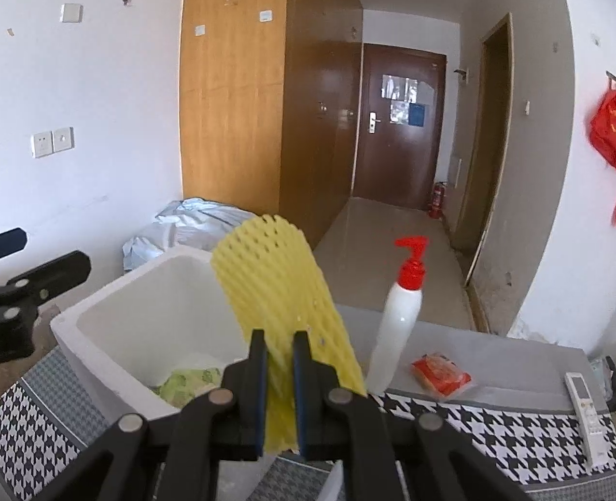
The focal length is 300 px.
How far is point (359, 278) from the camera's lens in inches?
80.47

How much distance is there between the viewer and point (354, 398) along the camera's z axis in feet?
0.239

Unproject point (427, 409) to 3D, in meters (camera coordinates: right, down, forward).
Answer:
(0.155, 0.196, 0.313)

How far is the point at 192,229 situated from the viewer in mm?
1297

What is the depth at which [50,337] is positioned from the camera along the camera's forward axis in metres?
0.808

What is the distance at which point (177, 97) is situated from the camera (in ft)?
4.245

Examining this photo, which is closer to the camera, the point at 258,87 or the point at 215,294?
the point at 215,294

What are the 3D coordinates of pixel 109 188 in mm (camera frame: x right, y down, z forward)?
(-842, -277, 1043)

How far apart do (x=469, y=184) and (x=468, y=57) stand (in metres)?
1.458

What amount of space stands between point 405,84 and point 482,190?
5.494 ft

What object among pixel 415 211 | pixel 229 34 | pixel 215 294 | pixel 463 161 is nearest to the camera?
pixel 215 294

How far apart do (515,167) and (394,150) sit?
218.8cm

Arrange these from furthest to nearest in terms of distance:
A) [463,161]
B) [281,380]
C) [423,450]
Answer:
[463,161]
[281,380]
[423,450]

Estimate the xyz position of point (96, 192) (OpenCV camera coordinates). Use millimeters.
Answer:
(-867, -253, 981)

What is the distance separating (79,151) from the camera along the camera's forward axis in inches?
33.38

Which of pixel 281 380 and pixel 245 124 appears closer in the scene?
pixel 281 380

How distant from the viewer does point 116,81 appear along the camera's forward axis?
0.902 m

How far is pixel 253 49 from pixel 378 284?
1.618m

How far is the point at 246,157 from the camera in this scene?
1.360m

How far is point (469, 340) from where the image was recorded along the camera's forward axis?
16.88 inches

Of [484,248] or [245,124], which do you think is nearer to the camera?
[245,124]

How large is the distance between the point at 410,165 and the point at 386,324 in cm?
355.6

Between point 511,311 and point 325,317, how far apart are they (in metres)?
1.516
